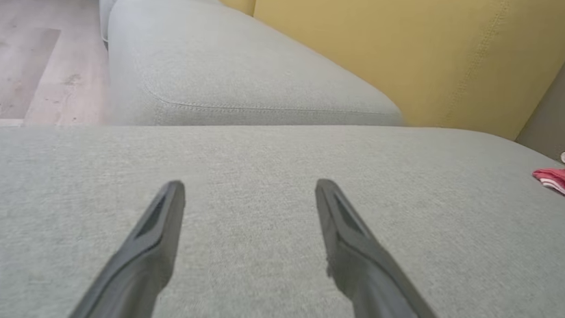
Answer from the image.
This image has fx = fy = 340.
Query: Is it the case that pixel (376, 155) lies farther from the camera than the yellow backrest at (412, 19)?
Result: No
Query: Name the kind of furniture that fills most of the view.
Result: a grey fabric sofa
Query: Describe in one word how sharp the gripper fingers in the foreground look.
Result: blurry
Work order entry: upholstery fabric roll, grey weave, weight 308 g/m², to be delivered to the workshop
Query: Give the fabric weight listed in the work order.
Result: 308 g/m²
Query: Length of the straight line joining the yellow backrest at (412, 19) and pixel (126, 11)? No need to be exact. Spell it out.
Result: Eighty-one centimetres
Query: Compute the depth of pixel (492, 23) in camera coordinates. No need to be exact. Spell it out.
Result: Sixty-six centimetres
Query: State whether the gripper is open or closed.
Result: it is open
